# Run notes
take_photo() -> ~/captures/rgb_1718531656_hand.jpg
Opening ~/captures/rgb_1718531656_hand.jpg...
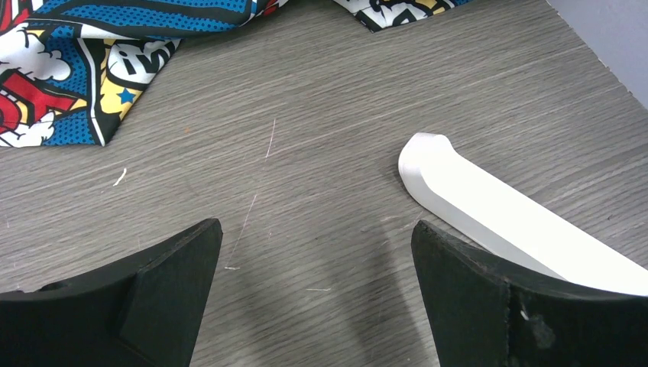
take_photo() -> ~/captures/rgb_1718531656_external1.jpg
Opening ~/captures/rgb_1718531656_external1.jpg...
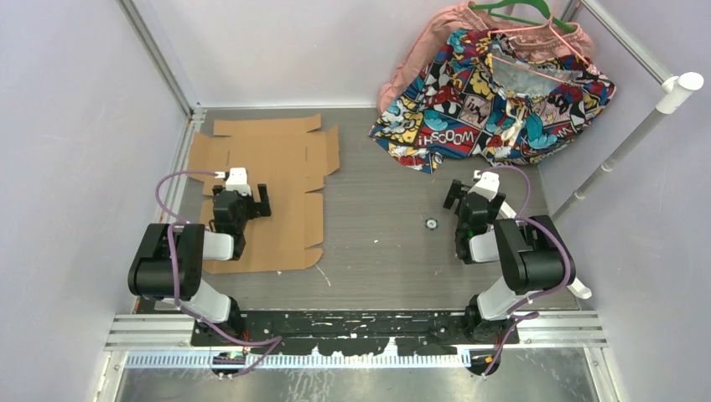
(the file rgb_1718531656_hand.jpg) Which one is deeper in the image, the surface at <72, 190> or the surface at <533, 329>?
surface at <72, 190>
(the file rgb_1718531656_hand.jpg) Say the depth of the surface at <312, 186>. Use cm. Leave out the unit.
19.7
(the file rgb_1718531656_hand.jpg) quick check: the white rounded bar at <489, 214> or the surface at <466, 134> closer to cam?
white rounded bar at <489, 214>
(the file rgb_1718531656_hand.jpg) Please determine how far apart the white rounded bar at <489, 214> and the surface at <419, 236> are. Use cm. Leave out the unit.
5.7
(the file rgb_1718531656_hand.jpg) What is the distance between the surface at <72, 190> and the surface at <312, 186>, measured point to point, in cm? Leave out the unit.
14.3
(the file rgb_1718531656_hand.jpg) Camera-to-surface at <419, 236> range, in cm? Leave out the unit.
13.8
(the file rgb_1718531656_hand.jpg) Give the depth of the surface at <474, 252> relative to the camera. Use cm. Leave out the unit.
10.2
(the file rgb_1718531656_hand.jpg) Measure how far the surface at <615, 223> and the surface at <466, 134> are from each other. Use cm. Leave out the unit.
9.7
